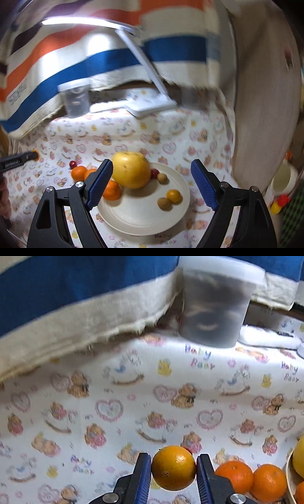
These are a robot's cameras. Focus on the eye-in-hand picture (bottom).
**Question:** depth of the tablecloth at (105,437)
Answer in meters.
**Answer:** Roughly 0.27 m.

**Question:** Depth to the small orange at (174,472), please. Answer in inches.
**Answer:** Its depth is about 4 in.

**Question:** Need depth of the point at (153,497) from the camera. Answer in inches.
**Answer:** 8 in, roughly.

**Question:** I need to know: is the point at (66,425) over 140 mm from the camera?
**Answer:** yes

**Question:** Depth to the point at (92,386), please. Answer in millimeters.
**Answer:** Maybe 247 mm.

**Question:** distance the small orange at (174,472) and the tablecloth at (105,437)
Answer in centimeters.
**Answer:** That's roughly 18 cm.

